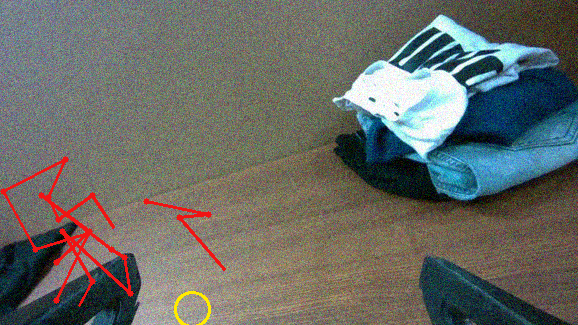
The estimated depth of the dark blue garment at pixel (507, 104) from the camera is 32.9 cm.
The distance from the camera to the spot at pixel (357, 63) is 54.7 cm.
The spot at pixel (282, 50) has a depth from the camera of 54.2 cm.
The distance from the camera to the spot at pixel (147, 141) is 64.4 cm.
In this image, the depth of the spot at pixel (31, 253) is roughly 60.0 cm.
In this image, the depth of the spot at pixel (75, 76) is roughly 58.3 cm.
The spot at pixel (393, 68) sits 42.3 cm from the camera.
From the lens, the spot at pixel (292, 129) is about 61.4 cm away.
